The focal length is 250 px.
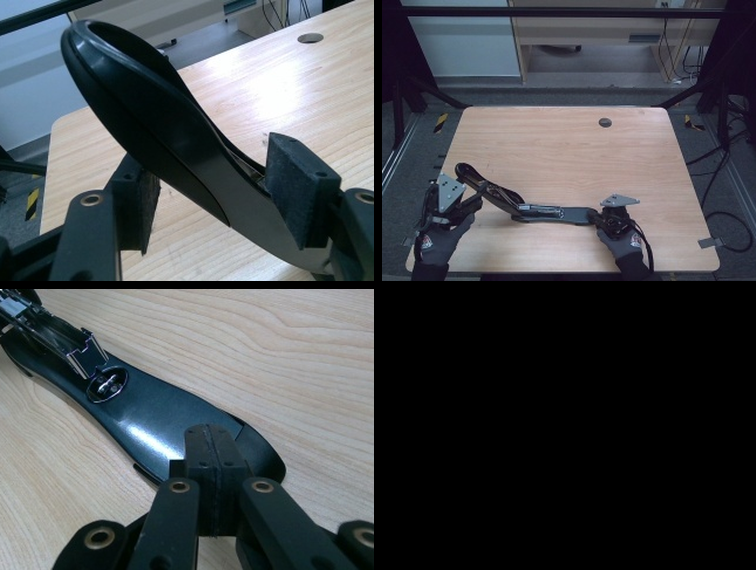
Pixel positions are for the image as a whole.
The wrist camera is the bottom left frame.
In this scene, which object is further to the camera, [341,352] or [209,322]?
[209,322]

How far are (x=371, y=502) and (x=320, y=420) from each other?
4.3 cm

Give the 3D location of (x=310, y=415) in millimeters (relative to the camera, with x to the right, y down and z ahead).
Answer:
(64, -8, 132)

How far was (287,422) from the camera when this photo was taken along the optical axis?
0.13 metres

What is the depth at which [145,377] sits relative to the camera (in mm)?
150

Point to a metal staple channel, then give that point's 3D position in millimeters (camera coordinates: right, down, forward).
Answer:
[61, 338], at (-73, -52, 145)

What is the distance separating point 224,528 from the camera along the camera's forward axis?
7.7 centimetres

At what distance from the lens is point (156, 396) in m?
0.14

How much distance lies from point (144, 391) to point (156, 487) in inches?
2.13

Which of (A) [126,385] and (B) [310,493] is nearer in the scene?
(B) [310,493]

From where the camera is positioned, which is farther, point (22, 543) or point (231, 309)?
point (231, 309)

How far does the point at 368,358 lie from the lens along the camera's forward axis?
0.465 feet

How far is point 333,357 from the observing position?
0.15 m

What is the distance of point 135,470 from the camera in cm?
13.7

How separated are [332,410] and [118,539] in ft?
0.40

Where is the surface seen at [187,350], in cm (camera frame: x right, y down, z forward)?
(0.0, -5.5, 17.7)

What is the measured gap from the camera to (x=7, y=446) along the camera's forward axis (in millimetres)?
166

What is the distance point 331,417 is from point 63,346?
0.484 ft
